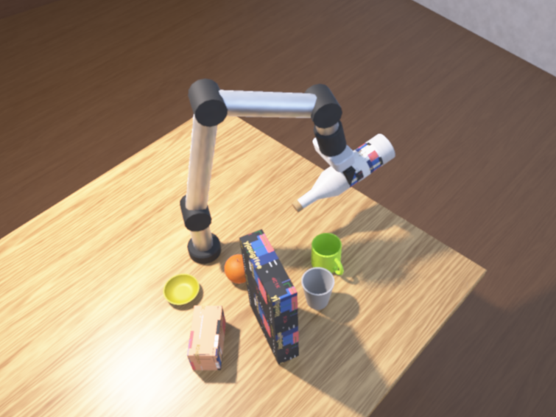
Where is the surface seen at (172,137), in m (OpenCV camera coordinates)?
(-0.358, -0.242, 1.768)

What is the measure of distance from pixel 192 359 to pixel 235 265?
26.2 centimetres

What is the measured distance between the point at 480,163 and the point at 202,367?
6.337 feet

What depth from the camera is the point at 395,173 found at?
2.586m

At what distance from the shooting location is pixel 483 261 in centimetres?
222.0

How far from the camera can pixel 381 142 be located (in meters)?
1.366

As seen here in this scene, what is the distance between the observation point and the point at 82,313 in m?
1.333

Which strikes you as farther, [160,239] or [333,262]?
[160,239]

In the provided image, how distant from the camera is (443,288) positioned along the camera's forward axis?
1.337m

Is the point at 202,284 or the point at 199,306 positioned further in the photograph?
the point at 202,284

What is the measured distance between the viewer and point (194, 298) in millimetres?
1323

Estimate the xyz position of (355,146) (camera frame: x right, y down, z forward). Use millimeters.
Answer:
(406, -327, 2728)

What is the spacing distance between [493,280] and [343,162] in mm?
1239

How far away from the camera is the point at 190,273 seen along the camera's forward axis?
140.0 centimetres

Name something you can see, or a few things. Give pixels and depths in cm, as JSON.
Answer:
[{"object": "box", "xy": [271, 295], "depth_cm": 101.5}, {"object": "bottle", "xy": [338, 181], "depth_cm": 134.7}, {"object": "cup", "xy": [317, 285], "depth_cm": 132.9}]

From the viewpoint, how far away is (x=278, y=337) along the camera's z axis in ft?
3.682

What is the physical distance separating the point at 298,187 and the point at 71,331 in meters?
0.748

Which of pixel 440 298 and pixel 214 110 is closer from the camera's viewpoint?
pixel 214 110
